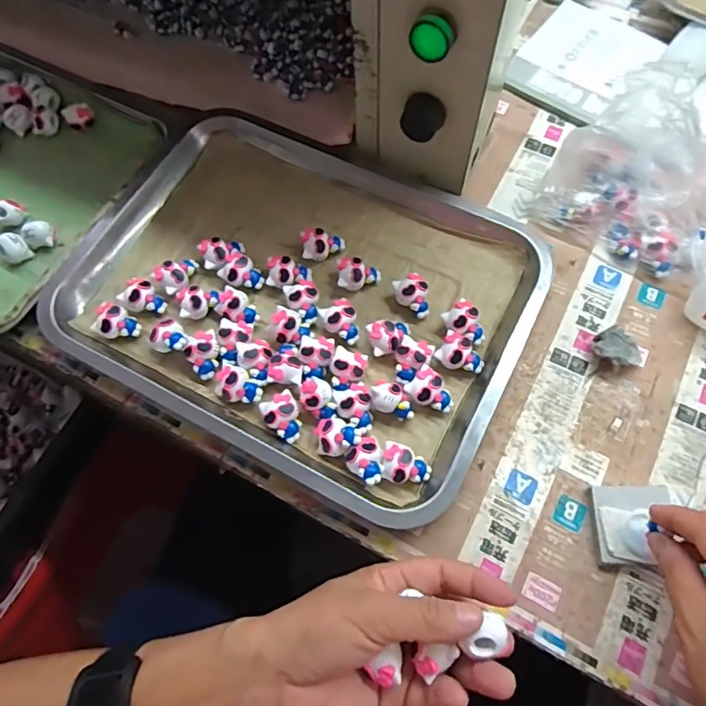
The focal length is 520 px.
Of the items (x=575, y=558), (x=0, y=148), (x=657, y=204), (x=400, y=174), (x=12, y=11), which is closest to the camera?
(x=575, y=558)

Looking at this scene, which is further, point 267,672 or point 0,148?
point 0,148

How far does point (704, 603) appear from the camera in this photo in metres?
0.27

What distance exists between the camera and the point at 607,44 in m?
0.51

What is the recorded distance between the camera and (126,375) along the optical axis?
0.40m

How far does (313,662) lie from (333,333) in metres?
0.22

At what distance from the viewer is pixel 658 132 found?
0.39m

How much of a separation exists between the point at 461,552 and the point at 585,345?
183mm

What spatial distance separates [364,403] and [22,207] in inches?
14.18

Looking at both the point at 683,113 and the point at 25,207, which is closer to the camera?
the point at 683,113

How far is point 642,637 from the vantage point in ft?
1.06

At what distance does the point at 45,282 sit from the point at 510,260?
37.4 cm

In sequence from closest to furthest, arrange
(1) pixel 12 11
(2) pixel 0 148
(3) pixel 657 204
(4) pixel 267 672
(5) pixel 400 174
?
(4) pixel 267 672 < (3) pixel 657 204 < (5) pixel 400 174 < (2) pixel 0 148 < (1) pixel 12 11

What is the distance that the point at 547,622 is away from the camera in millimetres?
329

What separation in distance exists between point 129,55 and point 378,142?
29.1 cm

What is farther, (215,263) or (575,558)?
(215,263)

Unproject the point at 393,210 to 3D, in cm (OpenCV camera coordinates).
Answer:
(3.5, -12.3, 45.0)

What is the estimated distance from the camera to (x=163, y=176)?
1.498 ft

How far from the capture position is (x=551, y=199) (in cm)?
42.8

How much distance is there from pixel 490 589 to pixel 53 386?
1.907ft

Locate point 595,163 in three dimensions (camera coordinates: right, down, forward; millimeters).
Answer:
(210, -164, 449)

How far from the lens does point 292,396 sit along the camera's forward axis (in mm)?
371

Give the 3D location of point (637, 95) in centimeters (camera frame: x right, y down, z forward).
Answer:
(21.4, -19.3, 39.0)
